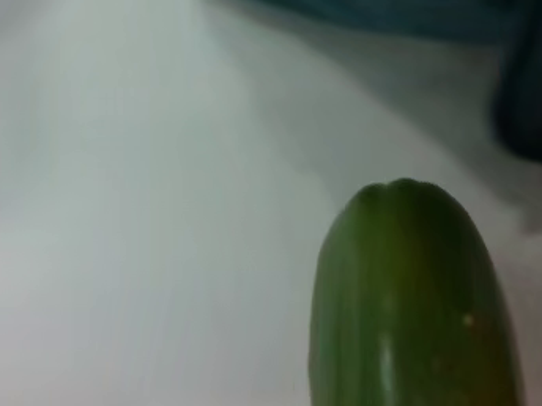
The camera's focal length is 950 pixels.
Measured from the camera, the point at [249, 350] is 0.220 m away.
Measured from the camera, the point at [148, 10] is 0.258 m away.
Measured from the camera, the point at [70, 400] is 0.215 m away.
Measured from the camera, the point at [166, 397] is 0.215 m away.
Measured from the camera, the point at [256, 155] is 0.240 m away.
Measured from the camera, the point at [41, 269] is 0.227 m away.
